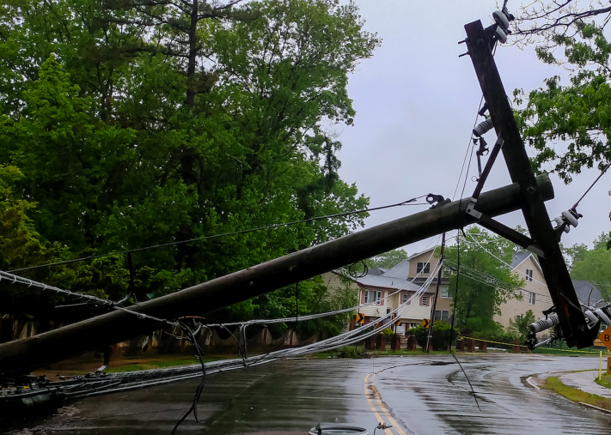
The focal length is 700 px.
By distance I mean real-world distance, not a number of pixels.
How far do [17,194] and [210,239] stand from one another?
7912mm

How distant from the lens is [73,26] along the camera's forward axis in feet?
97.3

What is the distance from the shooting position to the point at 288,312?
37.0 metres

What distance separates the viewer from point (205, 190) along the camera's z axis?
32572 millimetres

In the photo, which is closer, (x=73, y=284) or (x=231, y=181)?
(x=73, y=284)

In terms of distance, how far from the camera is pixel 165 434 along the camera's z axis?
1234 cm

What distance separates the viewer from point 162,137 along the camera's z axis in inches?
1096

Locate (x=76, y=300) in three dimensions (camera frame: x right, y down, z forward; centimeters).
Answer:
(-684, 250, 2159)

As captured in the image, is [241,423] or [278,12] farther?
[278,12]

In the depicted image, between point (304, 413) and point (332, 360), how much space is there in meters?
25.6

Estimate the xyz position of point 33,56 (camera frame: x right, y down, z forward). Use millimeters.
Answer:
(-10641, -6336, 28087)

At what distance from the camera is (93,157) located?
87.7 feet

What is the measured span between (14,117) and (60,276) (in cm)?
988

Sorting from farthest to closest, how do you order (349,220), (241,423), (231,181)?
1. (349,220)
2. (231,181)
3. (241,423)

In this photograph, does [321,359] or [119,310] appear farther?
[321,359]

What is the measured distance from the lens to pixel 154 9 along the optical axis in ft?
102

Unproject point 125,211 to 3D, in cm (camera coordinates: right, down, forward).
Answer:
(-689, -24, 2747)

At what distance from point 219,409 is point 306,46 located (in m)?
21.9

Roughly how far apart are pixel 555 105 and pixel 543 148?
1.00 m

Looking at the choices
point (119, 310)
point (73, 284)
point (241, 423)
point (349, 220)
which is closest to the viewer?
point (119, 310)

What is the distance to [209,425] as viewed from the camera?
1351cm

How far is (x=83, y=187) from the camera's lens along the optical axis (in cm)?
2676

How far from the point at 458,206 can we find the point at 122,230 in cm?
2090
